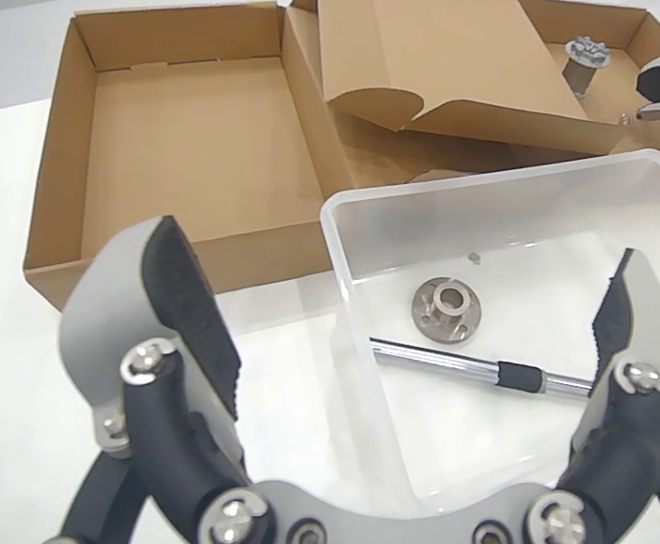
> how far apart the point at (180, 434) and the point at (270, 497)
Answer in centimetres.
1.9 cm.
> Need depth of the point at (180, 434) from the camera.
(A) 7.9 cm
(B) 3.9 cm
A
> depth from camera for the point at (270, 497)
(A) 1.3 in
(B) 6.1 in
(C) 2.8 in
C
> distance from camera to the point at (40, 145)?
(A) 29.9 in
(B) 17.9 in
B
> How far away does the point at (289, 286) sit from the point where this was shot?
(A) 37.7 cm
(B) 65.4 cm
A
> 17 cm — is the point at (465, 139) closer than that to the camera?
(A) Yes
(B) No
B
